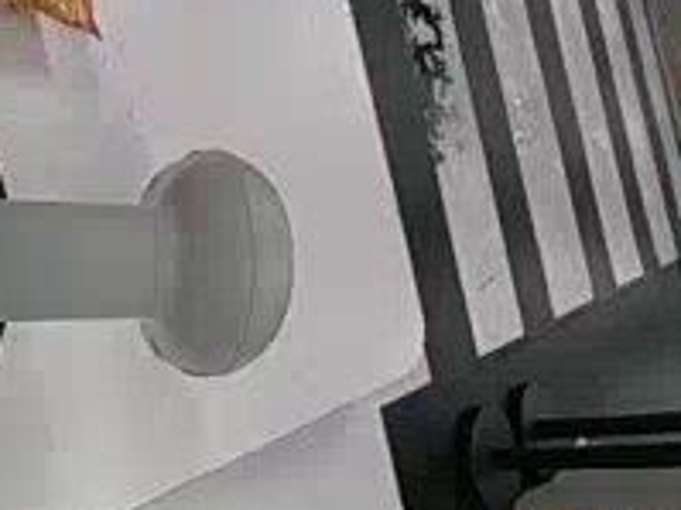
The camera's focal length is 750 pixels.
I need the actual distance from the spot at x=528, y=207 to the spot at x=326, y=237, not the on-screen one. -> 104.5in
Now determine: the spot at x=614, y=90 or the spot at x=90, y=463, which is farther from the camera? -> the spot at x=614, y=90
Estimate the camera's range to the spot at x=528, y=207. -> 118.0in
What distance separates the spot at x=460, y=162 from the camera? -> 100.4in
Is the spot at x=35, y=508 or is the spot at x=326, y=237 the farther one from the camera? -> the spot at x=326, y=237
